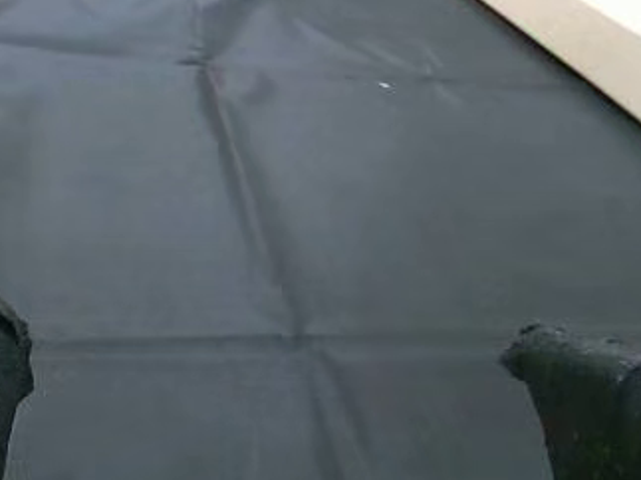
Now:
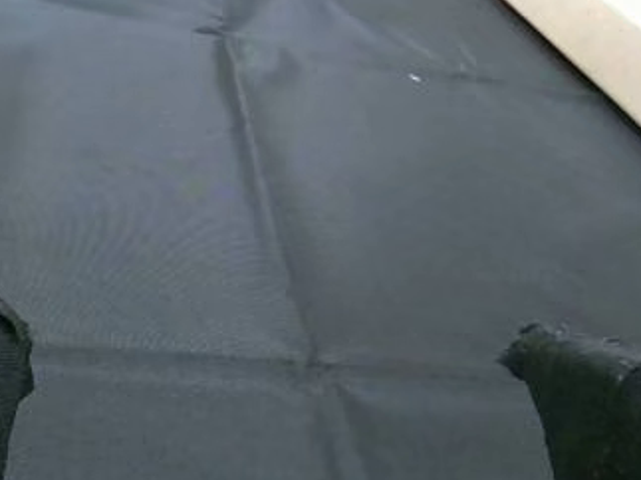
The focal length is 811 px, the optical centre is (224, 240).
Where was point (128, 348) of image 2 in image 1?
[140, 339]
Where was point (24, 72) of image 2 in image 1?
[30, 116]
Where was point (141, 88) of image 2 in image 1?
[134, 119]
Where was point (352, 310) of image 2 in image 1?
[330, 292]
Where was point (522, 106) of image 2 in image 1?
[482, 100]
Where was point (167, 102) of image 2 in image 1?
[158, 129]
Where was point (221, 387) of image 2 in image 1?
[220, 363]
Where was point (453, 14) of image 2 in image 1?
[417, 21]
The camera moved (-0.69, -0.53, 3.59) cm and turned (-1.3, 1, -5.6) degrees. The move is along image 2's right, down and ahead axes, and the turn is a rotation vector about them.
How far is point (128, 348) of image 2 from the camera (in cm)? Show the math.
Same point in image 1: (140, 339)
Lens distortion: small
Without the rotation = (140, 339) rotated by (1.3, -1, 5.6) degrees = (118, 311)
Parallax in y = 311 − 348 = -37 px
Pixels from centre = 311 − 240 = 71 px
Depth = (focal length × move down − pixels from centre × move ahead) / parallax = (811 × (-0.53) − 71 × 3.59) / (-37) = (-429.83 − 254.89) / (-37) = -684.72 / (-37) = 18.5 cm
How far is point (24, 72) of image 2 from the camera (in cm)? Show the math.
Same point in image 1: (30, 116)
Lens distortion: small
Without the rotation = (30, 116) rotated by (1.3, -1, 5.6) degrees = (28, 77)
Parallax in y = 77 − 72 = 5 px, too small to triangulate
Estimated depth ≈ 29.0 cm
